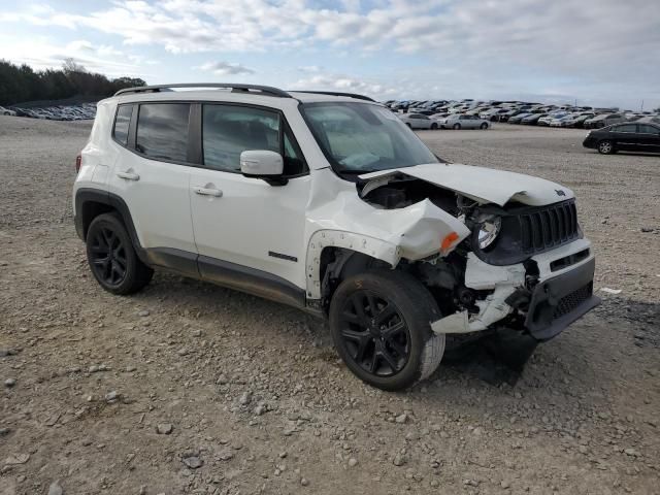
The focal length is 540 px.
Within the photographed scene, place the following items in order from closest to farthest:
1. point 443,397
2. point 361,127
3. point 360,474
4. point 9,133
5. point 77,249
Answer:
point 360,474 → point 443,397 → point 361,127 → point 77,249 → point 9,133

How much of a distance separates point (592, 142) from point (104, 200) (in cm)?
2152

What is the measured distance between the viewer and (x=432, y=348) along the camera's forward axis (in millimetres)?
3328

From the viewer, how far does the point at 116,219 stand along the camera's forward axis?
511 cm

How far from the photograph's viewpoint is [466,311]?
10.5ft

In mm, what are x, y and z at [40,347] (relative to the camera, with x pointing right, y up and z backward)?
(-2222, -764, -4184)

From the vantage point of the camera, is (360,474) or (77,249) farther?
(77,249)

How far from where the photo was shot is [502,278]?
3.21m

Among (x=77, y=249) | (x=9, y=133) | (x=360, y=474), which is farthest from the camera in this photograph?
(x=9, y=133)

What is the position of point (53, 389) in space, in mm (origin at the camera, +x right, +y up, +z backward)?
(-1832, -938, -3604)

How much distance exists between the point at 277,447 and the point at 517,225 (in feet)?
6.48

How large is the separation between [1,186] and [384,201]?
980 cm

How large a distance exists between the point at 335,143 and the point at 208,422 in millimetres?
2089

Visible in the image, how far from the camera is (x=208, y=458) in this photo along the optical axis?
2984 mm

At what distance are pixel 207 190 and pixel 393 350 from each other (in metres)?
1.88

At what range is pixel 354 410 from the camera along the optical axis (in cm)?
345

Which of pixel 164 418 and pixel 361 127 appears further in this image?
pixel 361 127

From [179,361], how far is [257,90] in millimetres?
2169

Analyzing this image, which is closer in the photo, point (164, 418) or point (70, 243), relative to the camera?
point (164, 418)

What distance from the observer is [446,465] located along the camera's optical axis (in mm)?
2973

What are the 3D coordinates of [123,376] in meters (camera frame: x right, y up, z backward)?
(-1.44, -0.90, -3.80)

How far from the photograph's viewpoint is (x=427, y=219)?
3.12 m

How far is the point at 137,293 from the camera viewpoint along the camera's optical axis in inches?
209
